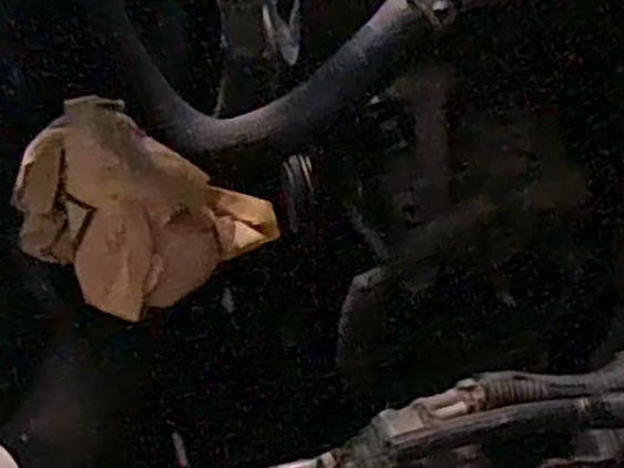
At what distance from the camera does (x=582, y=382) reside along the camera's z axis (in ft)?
1.219

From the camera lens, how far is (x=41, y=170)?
1.033 feet

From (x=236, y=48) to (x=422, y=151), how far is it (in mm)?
113

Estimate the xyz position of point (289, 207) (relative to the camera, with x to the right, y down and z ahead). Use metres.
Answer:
(-0.012, -0.014, 0.434)

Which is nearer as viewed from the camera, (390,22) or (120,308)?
(120,308)

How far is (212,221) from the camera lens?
0.340m

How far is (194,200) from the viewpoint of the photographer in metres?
0.328

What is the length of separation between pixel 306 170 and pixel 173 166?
0.116 m

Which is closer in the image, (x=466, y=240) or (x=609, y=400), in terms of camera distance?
(x=609, y=400)

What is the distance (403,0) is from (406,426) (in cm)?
17.9

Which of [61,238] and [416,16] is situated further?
[416,16]

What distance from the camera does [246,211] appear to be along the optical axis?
0.353 m

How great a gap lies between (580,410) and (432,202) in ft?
0.459

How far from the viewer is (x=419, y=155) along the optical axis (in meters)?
0.437

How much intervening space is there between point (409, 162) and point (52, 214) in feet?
0.655

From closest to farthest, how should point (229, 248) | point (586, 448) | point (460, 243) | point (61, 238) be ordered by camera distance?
point (61, 238), point (229, 248), point (586, 448), point (460, 243)

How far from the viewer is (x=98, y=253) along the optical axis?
308 mm

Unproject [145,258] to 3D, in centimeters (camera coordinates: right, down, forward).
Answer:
(-6.5, 1.0, 31.5)

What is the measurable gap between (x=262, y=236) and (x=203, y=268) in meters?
0.034

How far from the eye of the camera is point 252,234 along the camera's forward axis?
0.351m

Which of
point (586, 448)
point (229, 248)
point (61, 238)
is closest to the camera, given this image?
point (61, 238)

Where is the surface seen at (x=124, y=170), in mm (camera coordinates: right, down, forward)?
(-72, -25, 312)

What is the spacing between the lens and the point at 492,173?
1.456ft
